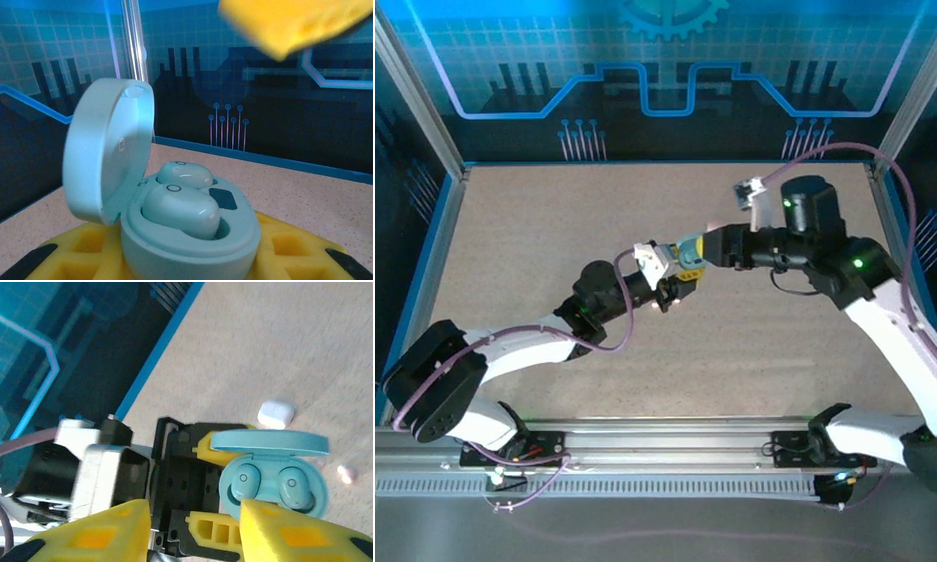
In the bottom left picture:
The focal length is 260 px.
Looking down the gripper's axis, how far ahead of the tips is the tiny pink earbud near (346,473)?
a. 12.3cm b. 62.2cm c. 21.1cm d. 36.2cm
c.

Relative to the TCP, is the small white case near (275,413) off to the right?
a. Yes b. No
a.

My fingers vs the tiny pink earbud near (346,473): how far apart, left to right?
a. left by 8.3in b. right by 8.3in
b.

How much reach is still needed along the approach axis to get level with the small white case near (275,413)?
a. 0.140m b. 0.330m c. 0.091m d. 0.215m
b.

